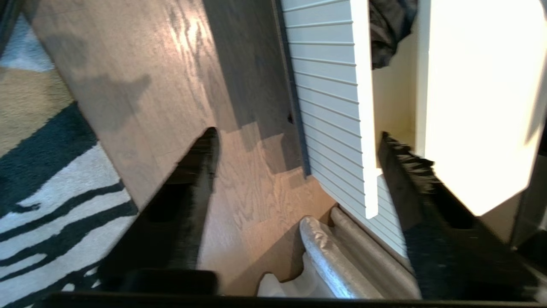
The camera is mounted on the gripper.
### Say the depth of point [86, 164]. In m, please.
~0.586 m

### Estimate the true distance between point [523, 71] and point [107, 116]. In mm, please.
~741 mm

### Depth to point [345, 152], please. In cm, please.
~37.3 cm

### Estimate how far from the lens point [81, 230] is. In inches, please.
~24.7 in

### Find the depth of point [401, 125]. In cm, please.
~48.1 cm

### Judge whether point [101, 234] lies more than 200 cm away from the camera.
no

